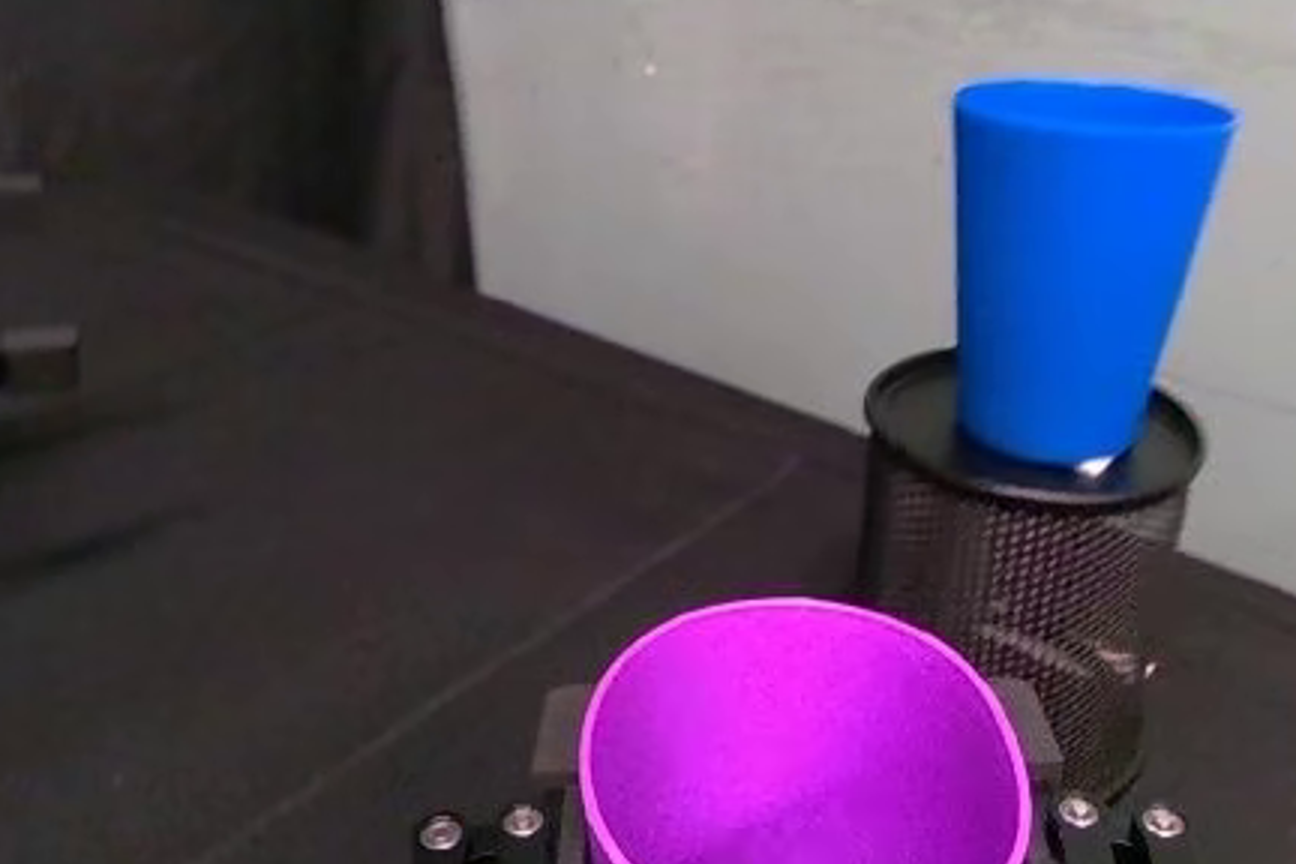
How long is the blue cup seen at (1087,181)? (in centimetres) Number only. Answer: 9.4
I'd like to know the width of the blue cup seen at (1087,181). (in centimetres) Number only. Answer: 5.0
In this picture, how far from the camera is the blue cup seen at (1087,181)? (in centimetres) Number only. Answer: 25.1
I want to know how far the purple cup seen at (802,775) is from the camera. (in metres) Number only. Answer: 0.168
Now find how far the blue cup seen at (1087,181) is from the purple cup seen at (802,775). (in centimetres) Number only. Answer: 14.4
